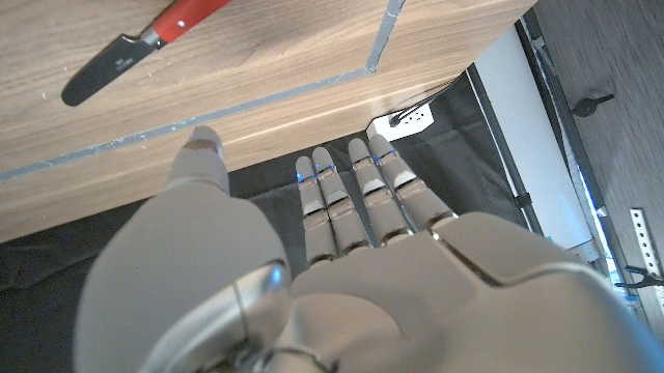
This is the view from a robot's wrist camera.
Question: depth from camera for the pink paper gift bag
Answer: not in frame

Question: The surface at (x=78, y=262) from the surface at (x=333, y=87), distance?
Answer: about 0.681 m

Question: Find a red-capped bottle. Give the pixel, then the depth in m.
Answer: can't see any red-capped bottle

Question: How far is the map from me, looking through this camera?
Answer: no map visible

